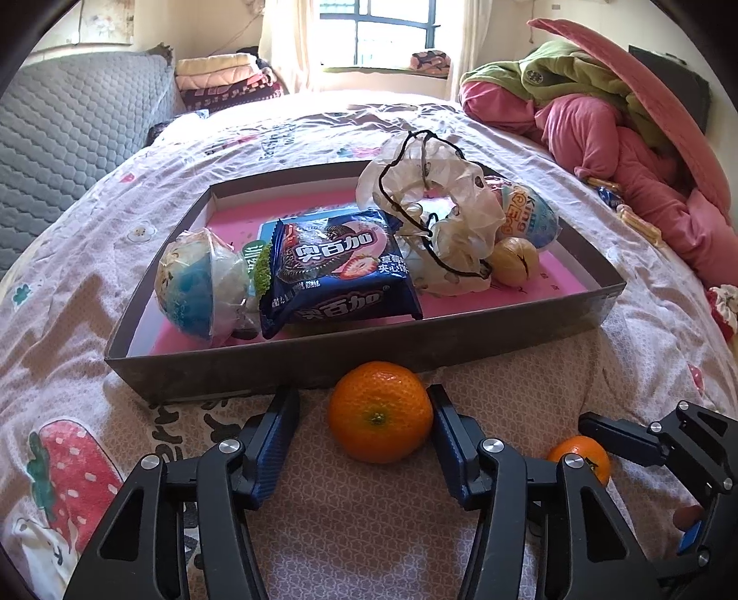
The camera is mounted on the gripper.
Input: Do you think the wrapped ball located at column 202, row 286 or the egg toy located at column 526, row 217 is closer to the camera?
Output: the wrapped ball
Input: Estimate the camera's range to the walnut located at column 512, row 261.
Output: about 5.8 inches
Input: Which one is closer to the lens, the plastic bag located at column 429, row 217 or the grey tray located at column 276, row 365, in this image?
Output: the grey tray
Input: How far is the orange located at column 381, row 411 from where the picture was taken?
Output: about 3.5 inches
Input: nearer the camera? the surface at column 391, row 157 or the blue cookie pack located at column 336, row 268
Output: the blue cookie pack located at column 336, row 268
